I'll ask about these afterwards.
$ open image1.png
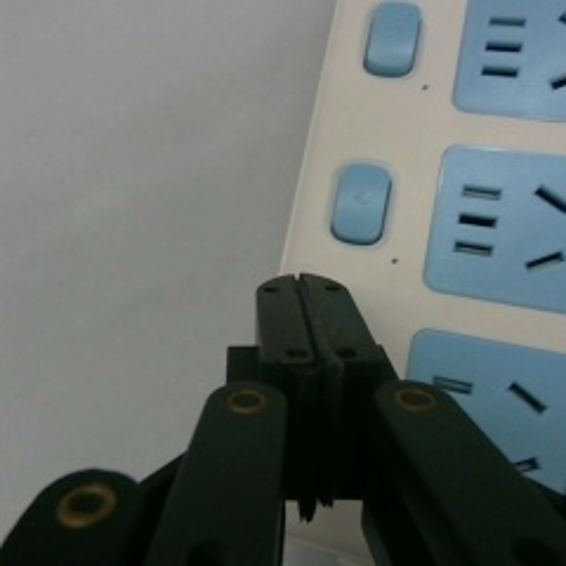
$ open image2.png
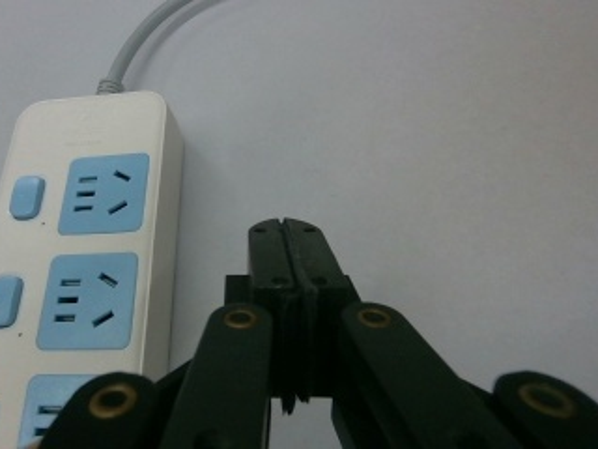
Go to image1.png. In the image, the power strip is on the right.
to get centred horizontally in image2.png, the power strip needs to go right.
